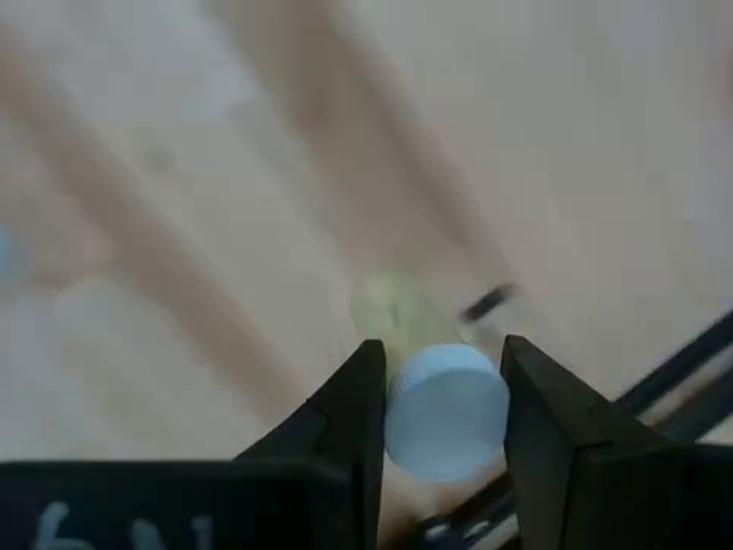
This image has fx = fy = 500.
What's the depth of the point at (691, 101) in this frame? 35.1 cm
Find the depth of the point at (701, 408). 38.3 cm
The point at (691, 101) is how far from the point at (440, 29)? 19.5 cm
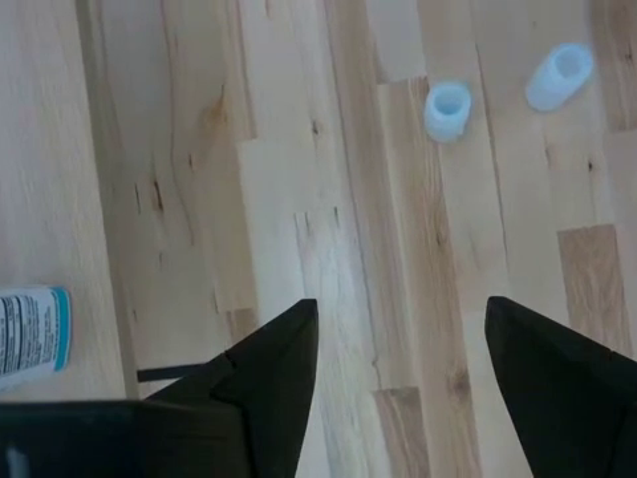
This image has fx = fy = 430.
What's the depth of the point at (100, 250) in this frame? 25.9 cm
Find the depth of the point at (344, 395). 37.6 cm
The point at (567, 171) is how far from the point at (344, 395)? 26.9 cm
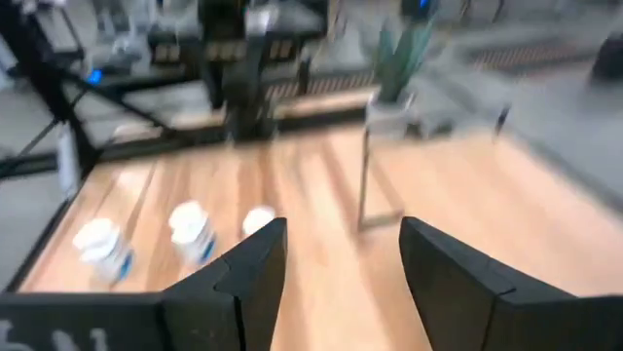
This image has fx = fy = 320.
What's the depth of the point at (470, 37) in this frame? 411.4 cm
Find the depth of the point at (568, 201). 54.3 cm
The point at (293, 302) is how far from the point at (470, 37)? 469.7 cm
